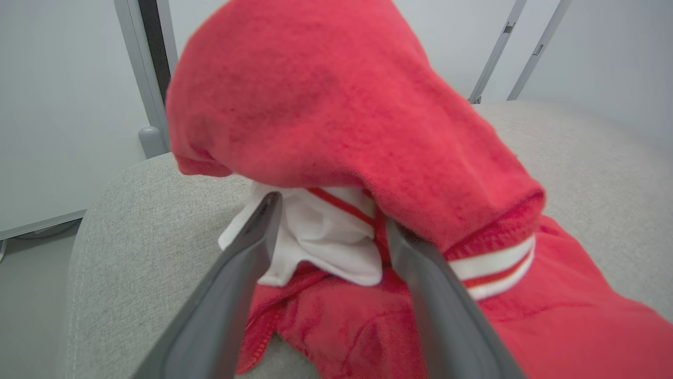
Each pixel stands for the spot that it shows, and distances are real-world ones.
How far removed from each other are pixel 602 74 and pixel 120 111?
1176 mm

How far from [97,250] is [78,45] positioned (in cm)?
37.3

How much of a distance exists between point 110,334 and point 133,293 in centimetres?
2.6

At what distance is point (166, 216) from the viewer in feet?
0.709

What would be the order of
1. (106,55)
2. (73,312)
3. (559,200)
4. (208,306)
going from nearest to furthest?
1. (208,306)
2. (73,312)
3. (559,200)
4. (106,55)

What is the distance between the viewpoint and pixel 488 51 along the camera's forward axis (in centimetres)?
88.4

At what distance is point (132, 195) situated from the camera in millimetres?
245

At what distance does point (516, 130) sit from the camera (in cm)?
43.0

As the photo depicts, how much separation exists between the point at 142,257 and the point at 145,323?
5.4 cm

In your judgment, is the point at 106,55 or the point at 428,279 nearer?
the point at 428,279

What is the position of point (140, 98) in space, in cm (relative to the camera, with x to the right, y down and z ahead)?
(-35.6, -16.2, 46.1)

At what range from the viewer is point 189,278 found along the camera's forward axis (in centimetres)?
17.4

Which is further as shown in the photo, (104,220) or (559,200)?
(559,200)

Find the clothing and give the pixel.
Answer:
(326, 105)

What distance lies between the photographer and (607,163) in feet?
1.245

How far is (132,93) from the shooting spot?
449mm

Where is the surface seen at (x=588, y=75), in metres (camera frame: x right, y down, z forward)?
(0.736, -0.325, 0.703)

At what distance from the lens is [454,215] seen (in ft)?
0.251
